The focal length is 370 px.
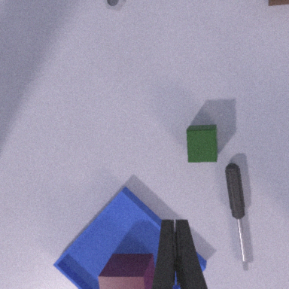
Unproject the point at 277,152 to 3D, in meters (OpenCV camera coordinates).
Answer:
(0.117, 0.007, 0.323)

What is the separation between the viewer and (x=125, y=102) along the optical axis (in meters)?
0.345

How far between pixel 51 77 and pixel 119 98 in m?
0.070

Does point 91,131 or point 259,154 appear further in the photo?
point 91,131

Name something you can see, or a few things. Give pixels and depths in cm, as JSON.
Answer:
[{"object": "cube", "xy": [128, 272], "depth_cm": 33.8}, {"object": "block", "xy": [202, 143], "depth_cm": 31.1}, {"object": "screwdriver", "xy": [237, 204], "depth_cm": 32.8}, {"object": "tray", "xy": [111, 237], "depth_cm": 37.4}]

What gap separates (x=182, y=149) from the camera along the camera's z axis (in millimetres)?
342

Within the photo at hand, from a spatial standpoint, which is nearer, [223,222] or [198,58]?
[198,58]

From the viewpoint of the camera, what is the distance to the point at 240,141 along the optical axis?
1.077ft

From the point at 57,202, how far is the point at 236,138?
19.2 centimetres

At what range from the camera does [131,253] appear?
0.372 meters

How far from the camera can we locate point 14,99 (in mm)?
370

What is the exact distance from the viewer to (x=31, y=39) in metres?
0.353

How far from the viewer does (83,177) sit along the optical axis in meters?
0.371

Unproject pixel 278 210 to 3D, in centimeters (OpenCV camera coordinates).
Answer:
(12.1, 6.0, 33.3)

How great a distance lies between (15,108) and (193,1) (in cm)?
20.0

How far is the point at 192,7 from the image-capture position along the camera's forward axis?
0.314 metres

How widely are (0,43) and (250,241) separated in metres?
0.304
